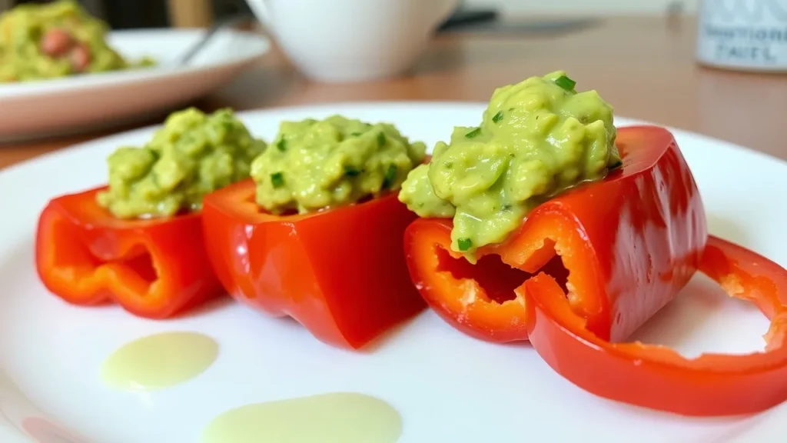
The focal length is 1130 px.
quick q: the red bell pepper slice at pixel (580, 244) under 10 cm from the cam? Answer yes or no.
No
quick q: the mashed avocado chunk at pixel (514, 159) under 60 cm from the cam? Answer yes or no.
Yes
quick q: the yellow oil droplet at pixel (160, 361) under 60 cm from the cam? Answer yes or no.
Yes
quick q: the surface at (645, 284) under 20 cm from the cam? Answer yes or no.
No
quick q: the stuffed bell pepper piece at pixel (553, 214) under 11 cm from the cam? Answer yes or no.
No
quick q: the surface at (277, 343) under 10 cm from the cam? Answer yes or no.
No
